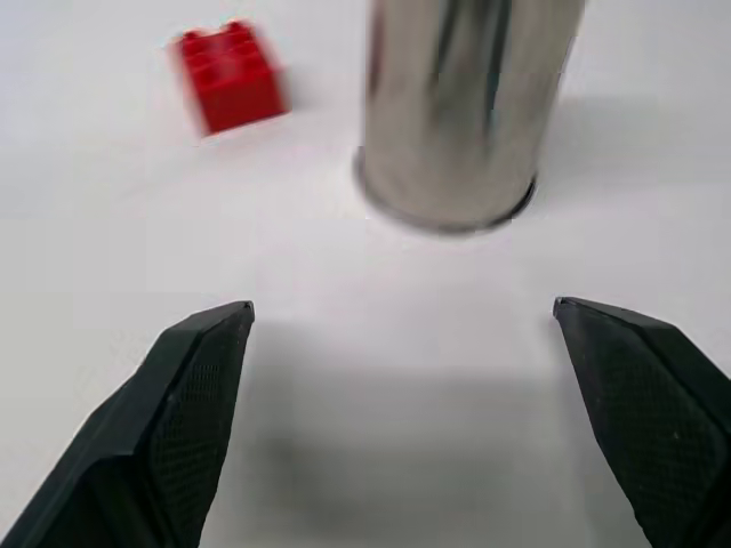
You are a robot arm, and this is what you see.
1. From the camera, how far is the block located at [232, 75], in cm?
15.0
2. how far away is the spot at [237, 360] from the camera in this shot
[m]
0.090
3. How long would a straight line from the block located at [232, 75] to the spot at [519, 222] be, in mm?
105
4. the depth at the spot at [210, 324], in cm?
8.0
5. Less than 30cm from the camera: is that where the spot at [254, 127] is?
Yes.
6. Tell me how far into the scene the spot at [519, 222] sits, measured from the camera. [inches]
5.2
